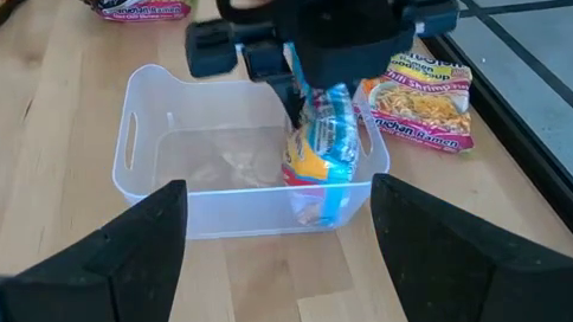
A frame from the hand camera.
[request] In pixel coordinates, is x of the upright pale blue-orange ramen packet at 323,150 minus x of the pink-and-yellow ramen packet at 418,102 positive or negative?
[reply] Negative.
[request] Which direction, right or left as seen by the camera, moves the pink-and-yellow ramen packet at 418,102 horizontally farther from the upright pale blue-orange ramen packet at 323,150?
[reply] Right.
